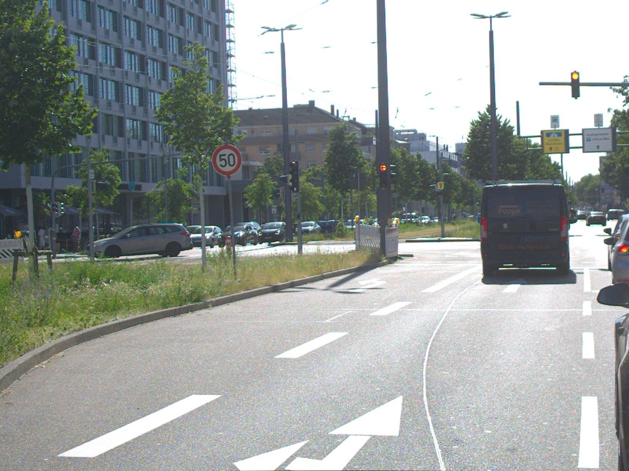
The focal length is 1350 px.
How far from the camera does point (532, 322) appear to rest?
18.5 metres

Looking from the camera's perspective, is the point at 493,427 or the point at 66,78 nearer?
the point at 493,427

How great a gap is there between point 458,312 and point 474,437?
11.2 metres

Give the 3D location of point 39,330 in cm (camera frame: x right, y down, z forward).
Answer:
(-299, 103, 1466)

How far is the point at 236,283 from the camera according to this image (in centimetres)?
2451

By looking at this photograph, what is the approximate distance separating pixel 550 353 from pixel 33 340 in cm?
570

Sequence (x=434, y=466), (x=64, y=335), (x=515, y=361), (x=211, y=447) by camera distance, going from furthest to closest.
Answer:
1. (x=64, y=335)
2. (x=515, y=361)
3. (x=211, y=447)
4. (x=434, y=466)

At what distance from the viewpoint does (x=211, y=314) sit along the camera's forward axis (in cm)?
2054

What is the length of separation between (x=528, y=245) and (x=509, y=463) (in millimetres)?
23316

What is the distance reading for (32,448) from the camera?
8990 mm

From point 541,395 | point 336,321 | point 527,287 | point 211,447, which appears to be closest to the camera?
point 211,447

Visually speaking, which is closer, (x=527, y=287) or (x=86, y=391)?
(x=86, y=391)

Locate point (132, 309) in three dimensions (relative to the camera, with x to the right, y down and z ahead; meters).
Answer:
(-2.71, 1.10, 20.15)

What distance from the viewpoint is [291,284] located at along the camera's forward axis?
2681cm

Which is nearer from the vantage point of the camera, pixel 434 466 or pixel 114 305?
pixel 434 466

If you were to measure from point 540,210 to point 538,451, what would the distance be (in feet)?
75.5

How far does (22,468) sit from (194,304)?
12.7 m

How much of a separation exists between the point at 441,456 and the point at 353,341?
755 cm

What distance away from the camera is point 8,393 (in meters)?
11.2

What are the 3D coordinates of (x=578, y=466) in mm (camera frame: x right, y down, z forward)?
(1605, 1398, 8175)

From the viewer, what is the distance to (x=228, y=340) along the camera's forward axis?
53.4ft

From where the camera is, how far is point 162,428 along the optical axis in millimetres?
9669

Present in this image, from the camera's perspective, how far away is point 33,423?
32.7ft
